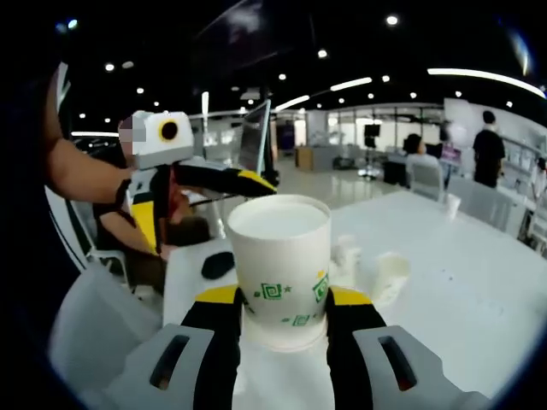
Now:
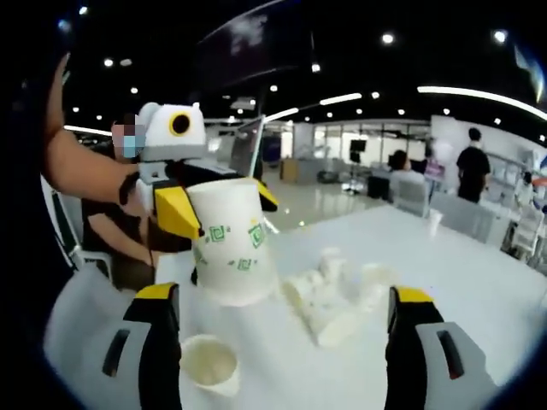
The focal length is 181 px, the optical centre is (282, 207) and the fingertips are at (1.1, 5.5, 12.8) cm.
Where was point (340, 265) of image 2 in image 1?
[356, 254]
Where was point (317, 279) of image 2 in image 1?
[332, 269]
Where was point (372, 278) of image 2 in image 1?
[389, 268]
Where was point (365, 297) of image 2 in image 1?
[382, 288]
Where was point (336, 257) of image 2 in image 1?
[352, 246]
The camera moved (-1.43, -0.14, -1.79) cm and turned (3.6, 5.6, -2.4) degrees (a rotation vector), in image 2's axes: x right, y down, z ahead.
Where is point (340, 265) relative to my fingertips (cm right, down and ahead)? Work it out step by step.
In image 1: (356, 254)
Lens distortion: small
Without the rotation = (356, 254) rotated by (-3.6, -5.6, 2.4) degrees = (335, 267)
Parallax in x = 335 - 340 = -5 px, too small to triangulate
Depth by eye: about 35.2 cm
Right of the camera: about 12.2 cm
Down from the camera: about 12.0 cm
Offset = (right, down, depth) - fingertips = (12.2, 12.0, 35.2) - (1.1, 5.5, 12.8) = (11.1, 6.5, 22.4) cm
Between the fingers? no
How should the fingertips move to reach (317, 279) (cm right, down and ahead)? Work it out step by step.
In image 1: (332, 269)
Lens distortion: small
Without the rotation = (332, 269) rotated by (-3.6, -5.6, 2.4) degrees = (312, 282)
Parallax in x = 312 - 317 = -5 px, too small to triangulate
Depth by eye: about 33.9 cm
Right of the camera: about 7.1 cm
Down from the camera: about 14.5 cm
Offset = (right, down, depth) - fingertips = (7.1, 14.5, 33.9) - (1.1, 5.5, 12.8) = (6.0, 9.0, 21.1) cm
Between the fingers? no
